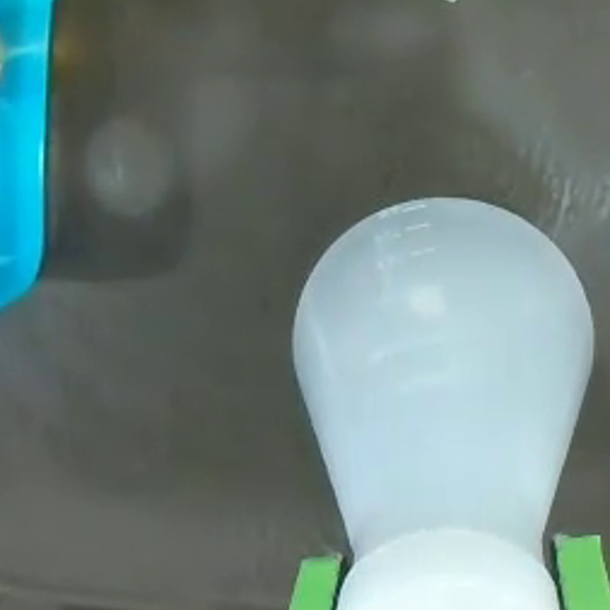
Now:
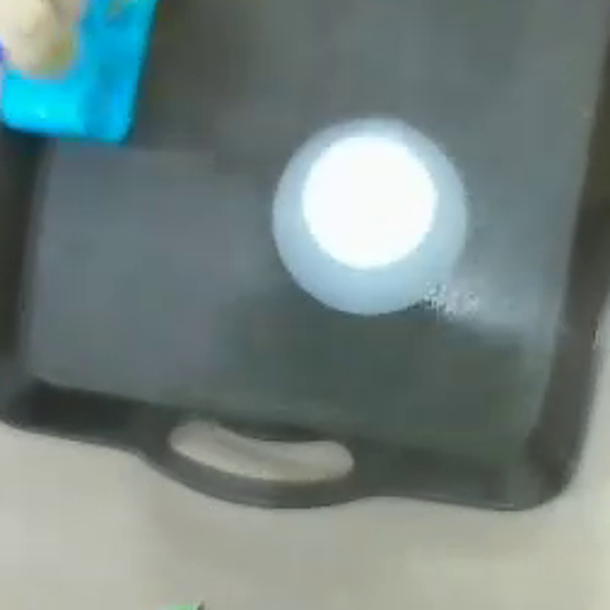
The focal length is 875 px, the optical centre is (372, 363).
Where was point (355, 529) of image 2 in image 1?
out of view
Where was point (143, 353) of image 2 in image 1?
[123, 552]
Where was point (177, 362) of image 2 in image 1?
[171, 562]
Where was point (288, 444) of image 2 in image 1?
out of view
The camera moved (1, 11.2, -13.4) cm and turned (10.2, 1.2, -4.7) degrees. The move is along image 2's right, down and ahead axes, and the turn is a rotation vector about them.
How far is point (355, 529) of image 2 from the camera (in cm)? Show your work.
In image 1: out of view, so can't triangulate
Depth by eye ≈ 41.8 cm
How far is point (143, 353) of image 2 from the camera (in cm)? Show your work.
In image 1: (123, 552)
Lens distortion: too large to triangulate
Depth by eye ≈ 40.3 cm
